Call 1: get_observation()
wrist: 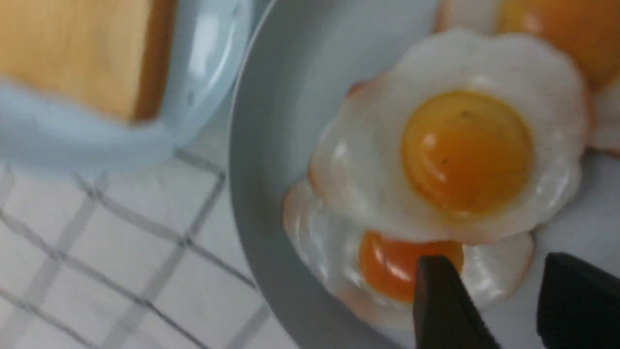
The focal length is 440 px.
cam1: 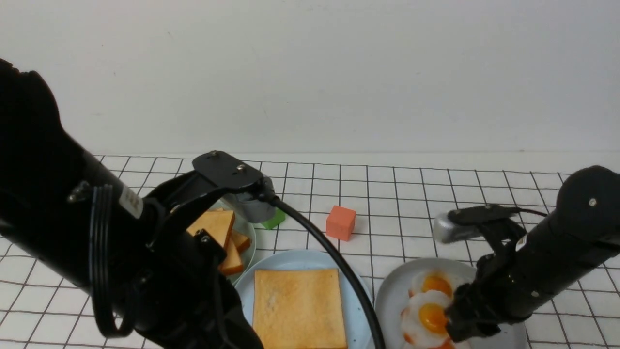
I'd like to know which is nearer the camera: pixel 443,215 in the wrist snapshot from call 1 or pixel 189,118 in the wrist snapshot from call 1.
Pretty sure it's pixel 443,215 in the wrist snapshot from call 1.
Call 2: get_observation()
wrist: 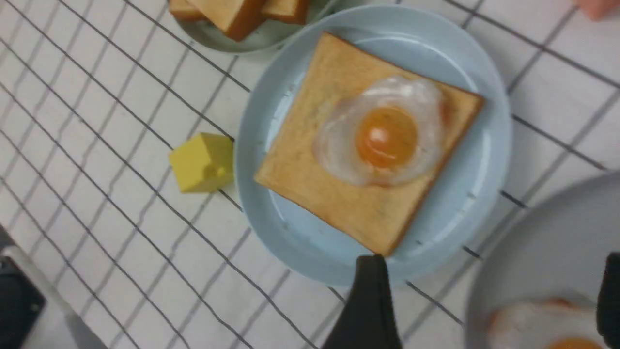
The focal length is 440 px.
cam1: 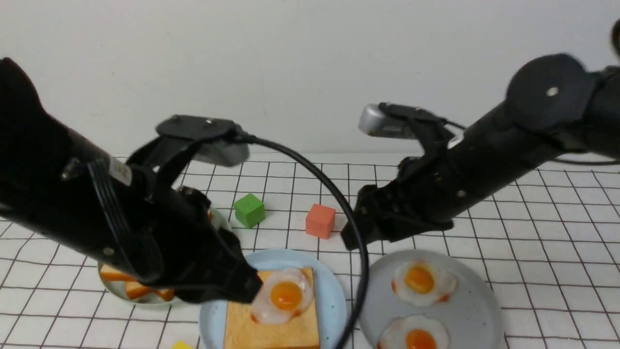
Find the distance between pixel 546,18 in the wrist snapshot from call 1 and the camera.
Estimated at 5.5 inches.
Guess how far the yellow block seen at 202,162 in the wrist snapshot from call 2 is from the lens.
About 13.2 inches.
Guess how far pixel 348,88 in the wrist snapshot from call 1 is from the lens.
6.8 inches, roughly.
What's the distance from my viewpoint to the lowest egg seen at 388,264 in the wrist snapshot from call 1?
Roughly 6.3 inches.
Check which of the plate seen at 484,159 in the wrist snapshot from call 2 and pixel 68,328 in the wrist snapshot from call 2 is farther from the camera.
Pixel 68,328 in the wrist snapshot from call 2, I'd say.
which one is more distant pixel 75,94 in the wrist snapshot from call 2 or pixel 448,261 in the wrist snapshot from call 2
That's pixel 75,94 in the wrist snapshot from call 2.
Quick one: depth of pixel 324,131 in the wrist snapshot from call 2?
Pixel 324,131 in the wrist snapshot from call 2 sits about 11.8 inches away.
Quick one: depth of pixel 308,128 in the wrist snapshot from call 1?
Maybe 7.2 inches.
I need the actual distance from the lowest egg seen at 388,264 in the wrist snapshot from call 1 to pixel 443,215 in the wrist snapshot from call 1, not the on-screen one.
Estimated: 1.1 inches.
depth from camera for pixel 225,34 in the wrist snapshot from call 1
Around 7.3 inches.
